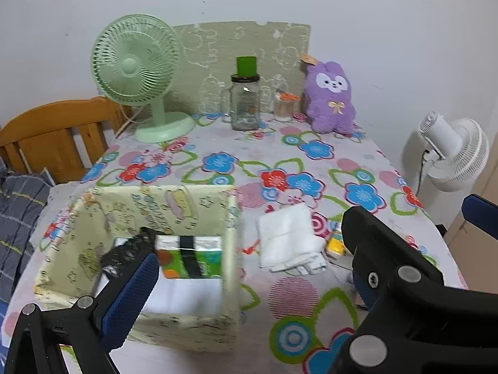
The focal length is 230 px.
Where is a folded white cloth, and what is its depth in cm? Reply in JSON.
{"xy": [287, 239], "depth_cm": 27.6}
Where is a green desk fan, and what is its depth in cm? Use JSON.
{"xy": [137, 71], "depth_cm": 40.0}
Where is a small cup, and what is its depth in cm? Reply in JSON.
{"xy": [284, 106], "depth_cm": 61.5}
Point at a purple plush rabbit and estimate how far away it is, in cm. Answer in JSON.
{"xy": [330, 96], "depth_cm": 55.7}
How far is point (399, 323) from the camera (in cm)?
4.0
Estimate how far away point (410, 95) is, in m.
0.66
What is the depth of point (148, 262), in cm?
9.6
